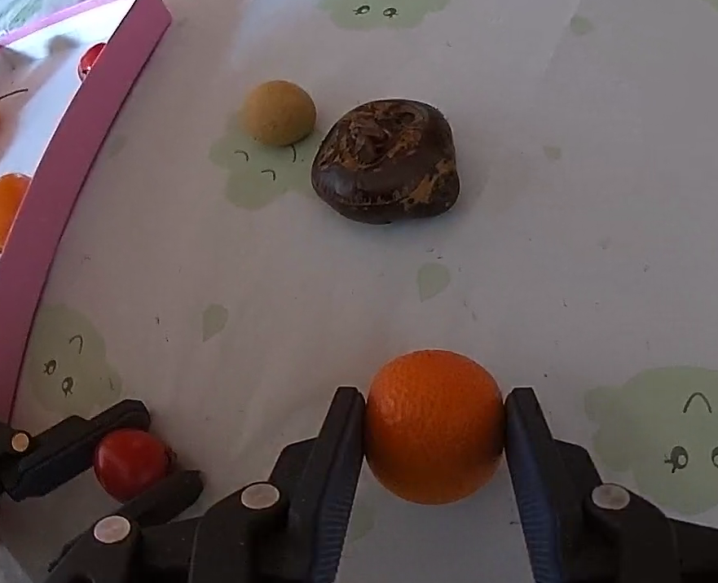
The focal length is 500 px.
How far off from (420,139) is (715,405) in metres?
0.125

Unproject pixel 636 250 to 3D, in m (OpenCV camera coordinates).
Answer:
(0.088, -0.013, 0.142)

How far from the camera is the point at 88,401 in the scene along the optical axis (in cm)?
17.6

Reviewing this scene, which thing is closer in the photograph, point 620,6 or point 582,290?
point 582,290

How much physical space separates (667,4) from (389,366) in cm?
20.7

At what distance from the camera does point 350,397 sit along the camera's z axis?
11.6 centimetres

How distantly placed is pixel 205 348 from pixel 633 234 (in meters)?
0.150

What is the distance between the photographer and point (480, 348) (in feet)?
0.479

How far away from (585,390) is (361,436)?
0.068m

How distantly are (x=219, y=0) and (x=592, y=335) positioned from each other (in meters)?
0.265

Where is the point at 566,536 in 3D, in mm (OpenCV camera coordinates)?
(32, 40, 68)

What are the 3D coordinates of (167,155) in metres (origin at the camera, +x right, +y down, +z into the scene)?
(-0.089, -0.060, 0.211)

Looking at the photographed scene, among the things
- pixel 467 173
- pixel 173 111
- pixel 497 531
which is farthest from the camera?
pixel 173 111

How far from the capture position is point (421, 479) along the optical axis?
0.358ft

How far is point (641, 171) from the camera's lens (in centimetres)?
15.0

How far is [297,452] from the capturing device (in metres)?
0.098

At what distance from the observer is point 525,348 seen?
0.142m

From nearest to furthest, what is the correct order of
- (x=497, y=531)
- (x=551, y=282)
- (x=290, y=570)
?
(x=290, y=570) → (x=497, y=531) → (x=551, y=282)

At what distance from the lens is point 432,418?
4.24 inches

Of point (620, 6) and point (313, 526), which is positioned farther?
point (620, 6)

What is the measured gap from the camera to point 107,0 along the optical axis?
0.244m

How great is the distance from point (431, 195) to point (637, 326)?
0.250 feet

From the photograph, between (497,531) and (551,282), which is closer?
(497,531)
